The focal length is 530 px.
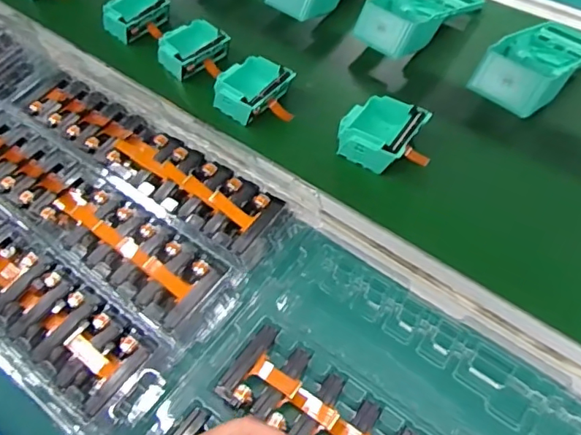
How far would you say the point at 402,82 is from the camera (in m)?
0.65

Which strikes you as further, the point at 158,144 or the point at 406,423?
the point at 158,144

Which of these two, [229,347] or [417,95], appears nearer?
[229,347]

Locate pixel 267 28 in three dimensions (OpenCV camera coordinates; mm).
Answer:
(-31, -265, 722)

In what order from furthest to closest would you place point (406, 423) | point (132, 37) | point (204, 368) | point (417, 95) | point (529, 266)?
point (132, 37) → point (417, 95) → point (529, 266) → point (204, 368) → point (406, 423)

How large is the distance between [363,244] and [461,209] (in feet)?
0.42

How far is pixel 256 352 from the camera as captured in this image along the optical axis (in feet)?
1.41

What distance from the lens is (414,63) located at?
2.150 ft

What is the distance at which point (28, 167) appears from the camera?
540mm

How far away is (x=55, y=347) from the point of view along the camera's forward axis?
17.18 inches

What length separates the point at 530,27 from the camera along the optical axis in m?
0.65

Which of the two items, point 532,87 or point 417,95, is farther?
point 417,95

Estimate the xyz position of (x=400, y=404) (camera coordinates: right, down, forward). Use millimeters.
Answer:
(84, 142, 405)

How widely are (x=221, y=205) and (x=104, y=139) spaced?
0.16 m

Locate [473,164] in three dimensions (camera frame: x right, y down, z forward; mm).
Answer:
(197, -58, 561)

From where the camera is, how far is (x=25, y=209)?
1.668 feet

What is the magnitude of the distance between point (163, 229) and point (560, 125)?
0.44 m

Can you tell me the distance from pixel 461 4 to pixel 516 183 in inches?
11.21

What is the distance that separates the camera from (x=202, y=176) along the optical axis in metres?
0.51

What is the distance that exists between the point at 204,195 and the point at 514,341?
0.29 metres

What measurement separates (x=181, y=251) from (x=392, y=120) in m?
0.26

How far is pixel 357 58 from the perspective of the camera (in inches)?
26.67

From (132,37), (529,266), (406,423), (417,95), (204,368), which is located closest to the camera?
(406,423)
